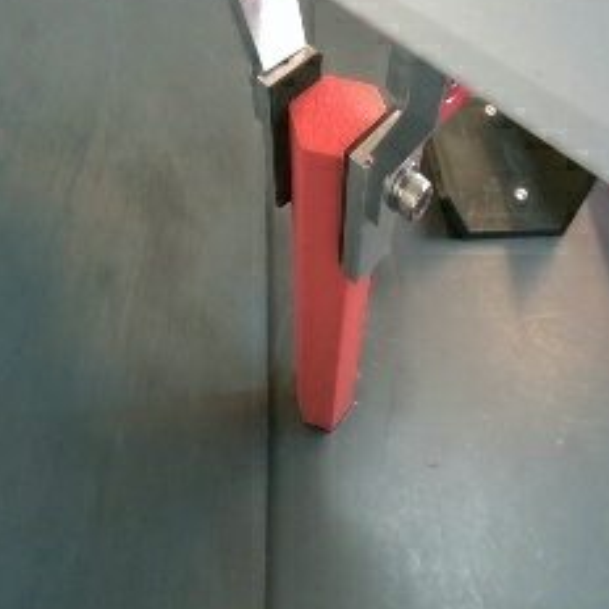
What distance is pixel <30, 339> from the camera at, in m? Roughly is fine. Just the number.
0.16
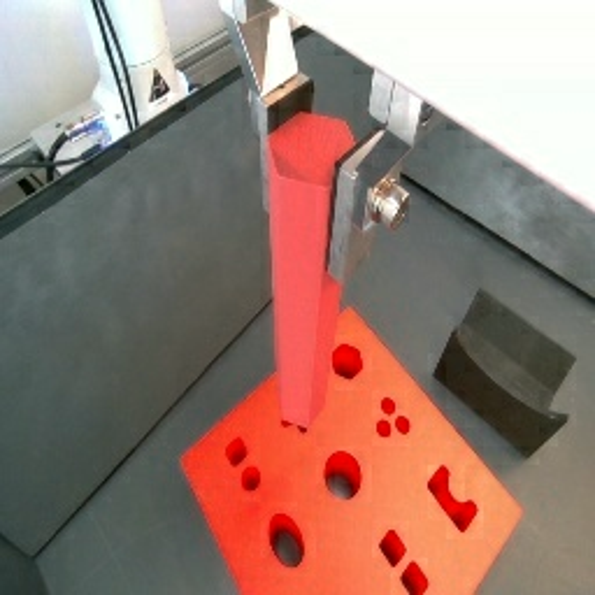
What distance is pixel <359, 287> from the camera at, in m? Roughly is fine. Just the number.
0.52
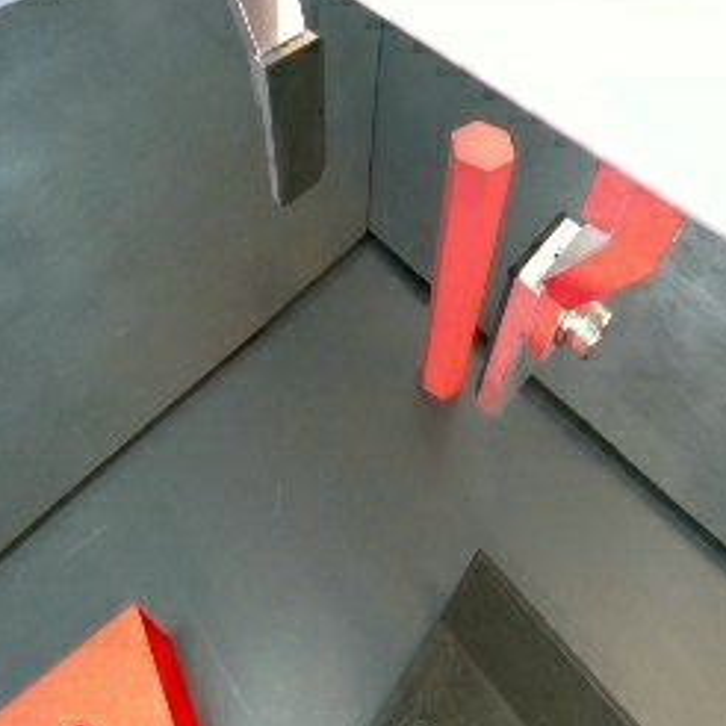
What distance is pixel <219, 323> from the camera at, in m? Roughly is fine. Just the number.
0.34
